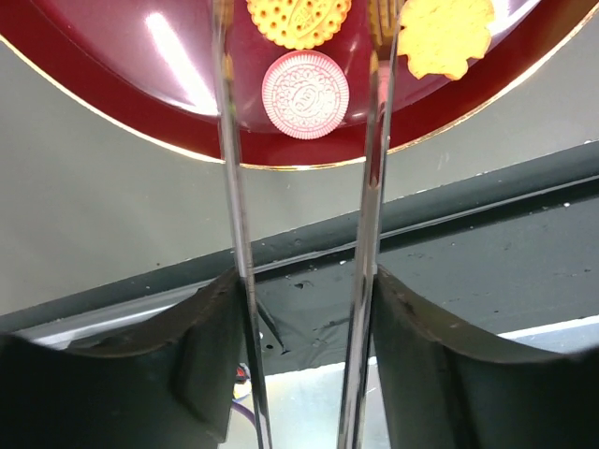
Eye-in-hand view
depth at pixel (460, 148) ... 21.3cm
viewer distance to pixel (545, 266) ... 25.8cm
3D dist pixel (305, 147) to pixel (381, 426) ... 34.5cm
